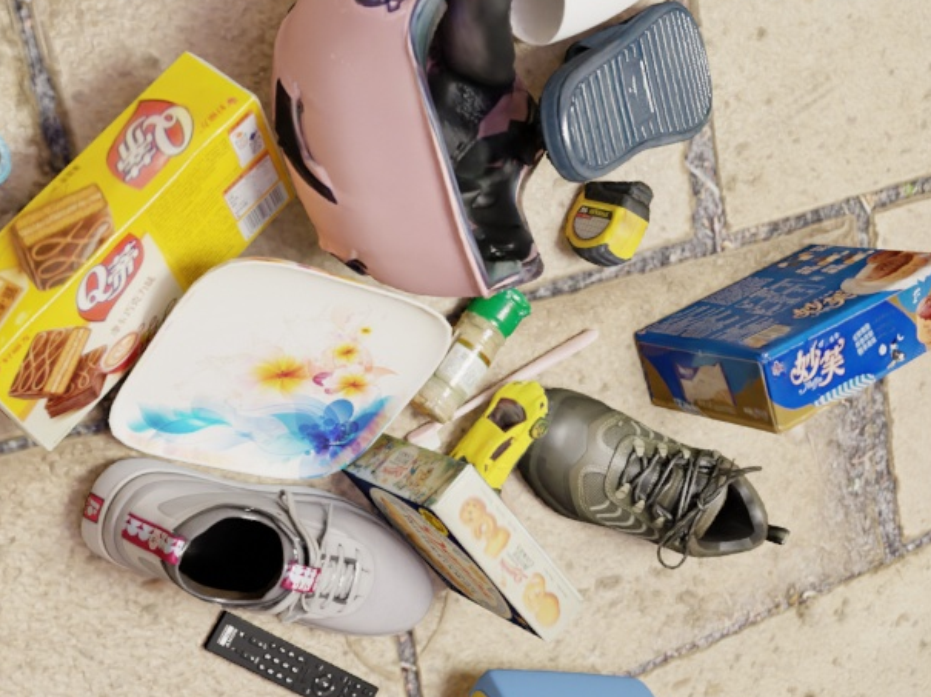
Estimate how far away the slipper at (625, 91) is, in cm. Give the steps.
Edges: (541, 128), (707, 58)
Actual size across the view ≈ 13.0 cm
Size in pixels = √((707 - 541)² + (128 - 58)²) = 180 px
Focal length ≈ 1410 px
Depth = focal length × actual size / size in pixels = 1410 × 13.0 / 180 = 101.8 cm
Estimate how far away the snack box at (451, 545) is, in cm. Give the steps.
Edges: (376, 439), (562, 630)
Actual size across the view ≈ 18.7 cm
Size in pixels = √((562 - 376)² + (630 - 439)²) = 267 px
Depth = focal length × actual size / size in pixels = 1410 × 18.7 / 267 = 98.8 cm
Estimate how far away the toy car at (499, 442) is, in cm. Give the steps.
Edges: (540, 384), (474, 469)
Actual size across the view ≈ 7.9 cm
Size in pixels = √((540 - 474)² + (469 - 384)²) = 108 px
Depth = focal length × actual size / size in pixels = 1410 × 7.9 / 108 = 103.1 cm
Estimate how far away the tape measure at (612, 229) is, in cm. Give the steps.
Edges: (563, 223), (648, 223)
Actual size across the view ≈ 6.4 cm
Size in pixels = 648 - 563 = 85 px
Depth = focal length × actual size / size in pixels = 1410 × 6.4 / 85 = 106.2 cm
